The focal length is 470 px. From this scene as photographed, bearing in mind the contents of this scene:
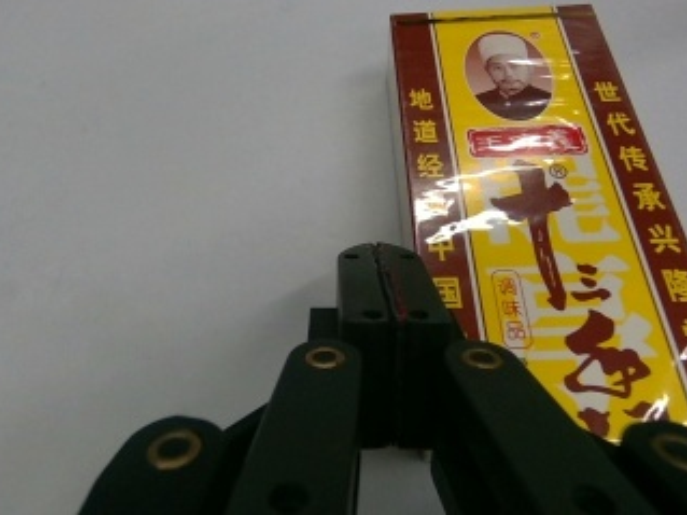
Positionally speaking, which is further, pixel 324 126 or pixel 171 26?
pixel 171 26

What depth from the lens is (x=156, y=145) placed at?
152 mm

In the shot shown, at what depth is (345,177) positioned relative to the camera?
0.143m

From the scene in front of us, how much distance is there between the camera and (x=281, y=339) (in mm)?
121

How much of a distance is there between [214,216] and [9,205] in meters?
0.067

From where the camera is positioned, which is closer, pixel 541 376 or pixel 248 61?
pixel 541 376

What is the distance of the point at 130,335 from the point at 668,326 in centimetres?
12.5

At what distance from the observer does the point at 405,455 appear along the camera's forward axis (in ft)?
0.349

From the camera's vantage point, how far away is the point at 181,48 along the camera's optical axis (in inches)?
6.76

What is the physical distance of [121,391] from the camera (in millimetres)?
116

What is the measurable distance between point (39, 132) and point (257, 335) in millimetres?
109

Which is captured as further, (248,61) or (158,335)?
(248,61)

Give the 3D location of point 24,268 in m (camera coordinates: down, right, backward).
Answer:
(0.003, -0.093, -0.133)

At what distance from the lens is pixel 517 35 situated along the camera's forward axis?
0.135 m

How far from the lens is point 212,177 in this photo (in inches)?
5.71

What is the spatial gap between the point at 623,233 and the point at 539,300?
0.087 feet

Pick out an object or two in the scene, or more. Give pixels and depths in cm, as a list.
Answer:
- seasoning box (563,214): 10.8 cm

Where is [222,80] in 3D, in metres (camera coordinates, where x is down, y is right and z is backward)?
(-0.062, -0.043, -0.163)
